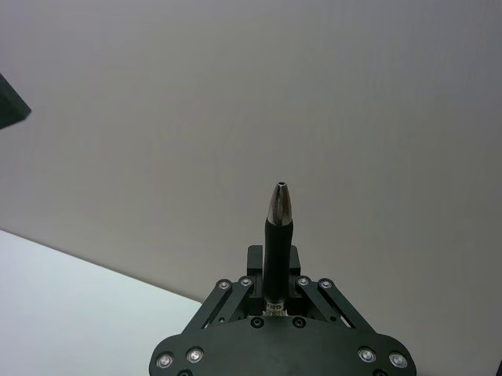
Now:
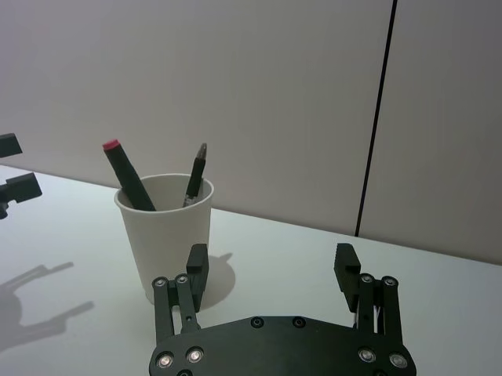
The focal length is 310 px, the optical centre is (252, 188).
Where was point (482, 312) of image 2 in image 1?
out of view
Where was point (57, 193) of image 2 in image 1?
[76, 291]
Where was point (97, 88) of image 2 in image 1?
[137, 168]
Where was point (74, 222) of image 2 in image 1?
[97, 353]
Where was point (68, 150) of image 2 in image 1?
[93, 231]
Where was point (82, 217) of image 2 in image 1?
[108, 341]
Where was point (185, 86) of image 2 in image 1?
[255, 181]
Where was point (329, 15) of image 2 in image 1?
[485, 117]
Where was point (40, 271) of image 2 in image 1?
out of view
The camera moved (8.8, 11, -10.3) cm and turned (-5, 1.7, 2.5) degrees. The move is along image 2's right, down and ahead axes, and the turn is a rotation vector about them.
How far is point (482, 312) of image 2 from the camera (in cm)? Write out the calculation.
Match in image 1: out of view, so can't triangulate
Depth: about 30.0 cm
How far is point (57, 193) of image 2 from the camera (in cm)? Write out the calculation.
Match in image 1: (76, 291)
Lens distortion: small
With the camera's turn undone = (76, 291) rotated by (5, -1.7, -2.5) degrees = (72, 271)
Disparity in y = 271 - 193 = 78 px
Pixels from centre = 271 - 188 = 83 px
Depth = (focal length * move down - pixels from centre * move ahead) / disparity = (310 * 11 - 83 * (-10.3)) / 78 = (3410 - (-854.9)) / 78 = 4264.9 / 78 = 54.7 cm
